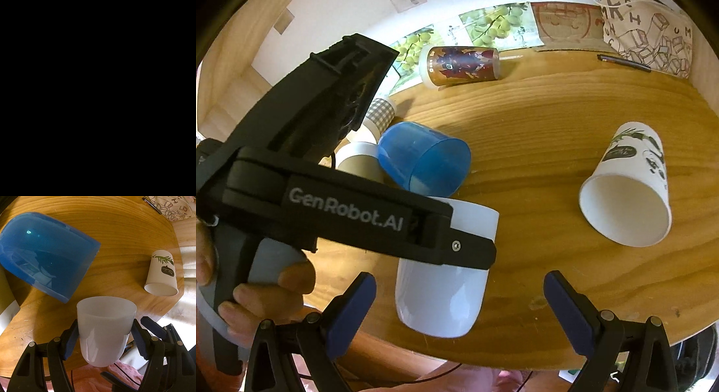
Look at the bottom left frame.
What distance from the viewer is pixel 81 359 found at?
5.37 inches

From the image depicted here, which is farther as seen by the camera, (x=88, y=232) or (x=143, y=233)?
(x=143, y=233)

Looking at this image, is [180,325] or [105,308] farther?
[180,325]

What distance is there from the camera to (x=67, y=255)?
0.061 m

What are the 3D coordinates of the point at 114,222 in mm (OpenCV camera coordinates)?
(28, -135, 135)

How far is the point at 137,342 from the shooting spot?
80 millimetres

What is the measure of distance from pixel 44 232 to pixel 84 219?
0.098 meters

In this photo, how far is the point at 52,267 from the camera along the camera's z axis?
0.200ft

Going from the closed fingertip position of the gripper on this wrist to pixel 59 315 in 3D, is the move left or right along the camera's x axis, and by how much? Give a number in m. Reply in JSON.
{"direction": "left", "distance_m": 0.062}

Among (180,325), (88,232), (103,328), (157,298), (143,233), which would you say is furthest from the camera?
(180,325)

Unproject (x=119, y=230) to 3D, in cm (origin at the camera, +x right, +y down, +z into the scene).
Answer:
(3.8, -11.9, 14.1)

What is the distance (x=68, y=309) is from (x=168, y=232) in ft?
1.472

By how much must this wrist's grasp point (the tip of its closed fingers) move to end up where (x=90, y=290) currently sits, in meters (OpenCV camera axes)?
(-0.020, -0.043, 0.003)

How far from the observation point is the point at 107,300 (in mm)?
107

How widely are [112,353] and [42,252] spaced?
0.383ft

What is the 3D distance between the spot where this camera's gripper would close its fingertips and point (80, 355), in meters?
0.079

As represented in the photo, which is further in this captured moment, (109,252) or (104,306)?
(109,252)

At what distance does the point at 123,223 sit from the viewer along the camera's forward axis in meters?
0.143

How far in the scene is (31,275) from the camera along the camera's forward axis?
0.059m

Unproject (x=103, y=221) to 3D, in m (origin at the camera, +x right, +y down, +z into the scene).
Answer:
(0.008, -0.128, 0.127)

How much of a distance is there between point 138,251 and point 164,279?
0.264 feet

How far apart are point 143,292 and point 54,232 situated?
7.33 inches

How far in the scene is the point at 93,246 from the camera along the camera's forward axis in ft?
0.223

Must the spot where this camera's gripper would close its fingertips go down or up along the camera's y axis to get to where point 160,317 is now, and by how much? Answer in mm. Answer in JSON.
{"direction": "down", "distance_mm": 34}

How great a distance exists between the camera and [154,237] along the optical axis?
0.617ft

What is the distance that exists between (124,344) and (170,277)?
0.131 meters

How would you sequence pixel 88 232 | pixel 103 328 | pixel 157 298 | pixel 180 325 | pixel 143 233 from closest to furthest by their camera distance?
pixel 103 328 < pixel 88 232 < pixel 143 233 < pixel 157 298 < pixel 180 325
